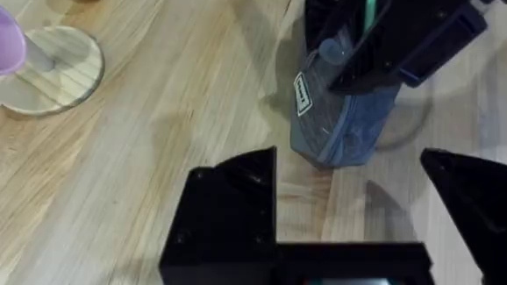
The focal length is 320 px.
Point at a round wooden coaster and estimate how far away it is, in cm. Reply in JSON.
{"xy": [39, 92], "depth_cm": 29.9}
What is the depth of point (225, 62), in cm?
33.9
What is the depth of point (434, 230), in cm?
28.5
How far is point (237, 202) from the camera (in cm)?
13.6
